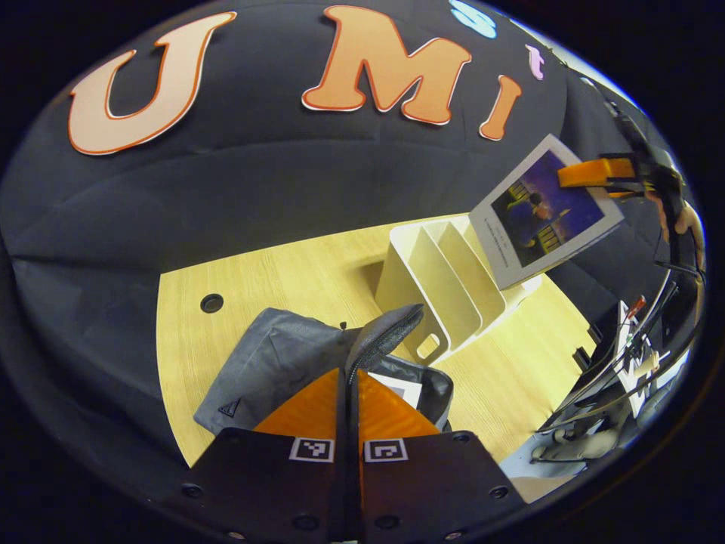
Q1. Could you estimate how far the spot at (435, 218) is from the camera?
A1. I'd say 82.5 cm.

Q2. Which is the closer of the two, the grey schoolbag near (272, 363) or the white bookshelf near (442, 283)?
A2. The grey schoolbag is the nearer one.

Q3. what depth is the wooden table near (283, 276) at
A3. The depth is 54.1 cm.

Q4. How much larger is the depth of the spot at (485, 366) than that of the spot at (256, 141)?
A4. 10.9 cm more distance.

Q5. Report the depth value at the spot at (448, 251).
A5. Its depth is about 52.0 cm.

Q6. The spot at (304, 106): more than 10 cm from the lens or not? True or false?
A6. True

